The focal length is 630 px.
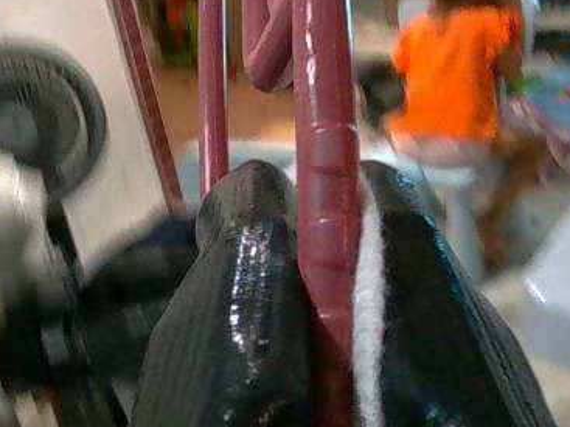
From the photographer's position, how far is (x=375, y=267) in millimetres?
65

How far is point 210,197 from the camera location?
0.296 feet

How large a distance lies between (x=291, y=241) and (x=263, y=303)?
0.41 inches

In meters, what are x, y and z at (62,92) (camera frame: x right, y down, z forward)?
(-0.332, -0.180, 0.910)

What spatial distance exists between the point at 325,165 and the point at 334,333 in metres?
0.018

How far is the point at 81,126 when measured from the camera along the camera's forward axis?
93.6 cm

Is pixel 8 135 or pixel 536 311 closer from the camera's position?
pixel 536 311

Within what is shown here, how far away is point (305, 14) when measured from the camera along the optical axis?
0.071 meters

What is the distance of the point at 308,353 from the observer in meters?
0.062

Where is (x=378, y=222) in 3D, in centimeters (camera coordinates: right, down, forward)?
(1.0, 0.1, 7.0)

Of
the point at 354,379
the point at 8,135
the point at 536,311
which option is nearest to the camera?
the point at 354,379

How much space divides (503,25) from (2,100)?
1.013m

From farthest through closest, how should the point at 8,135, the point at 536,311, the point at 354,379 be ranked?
the point at 8,135 > the point at 536,311 > the point at 354,379

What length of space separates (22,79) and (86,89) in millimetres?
92

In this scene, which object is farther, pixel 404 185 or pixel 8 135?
pixel 8 135

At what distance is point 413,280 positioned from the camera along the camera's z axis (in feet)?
0.211

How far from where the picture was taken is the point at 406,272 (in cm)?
6.5

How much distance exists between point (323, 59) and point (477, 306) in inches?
1.22

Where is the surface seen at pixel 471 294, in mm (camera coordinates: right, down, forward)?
(19, 8, 66)

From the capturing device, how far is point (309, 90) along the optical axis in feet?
0.231

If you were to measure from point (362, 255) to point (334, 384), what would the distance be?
13mm

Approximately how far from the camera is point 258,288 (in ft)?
0.209
